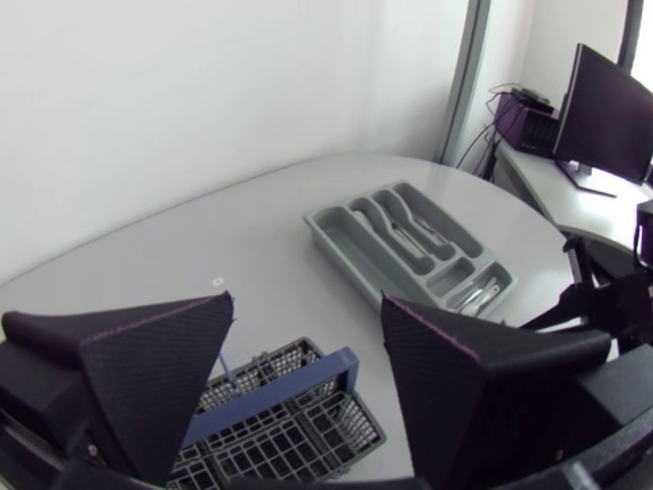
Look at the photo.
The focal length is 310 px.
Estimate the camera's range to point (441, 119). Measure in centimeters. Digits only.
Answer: 121.7
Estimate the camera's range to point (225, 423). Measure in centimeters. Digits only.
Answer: 17.3
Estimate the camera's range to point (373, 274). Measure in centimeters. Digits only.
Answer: 56.7
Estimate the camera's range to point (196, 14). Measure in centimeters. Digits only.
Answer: 43.8
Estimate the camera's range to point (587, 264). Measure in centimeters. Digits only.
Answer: 22.0
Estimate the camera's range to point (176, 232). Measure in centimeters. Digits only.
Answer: 60.8
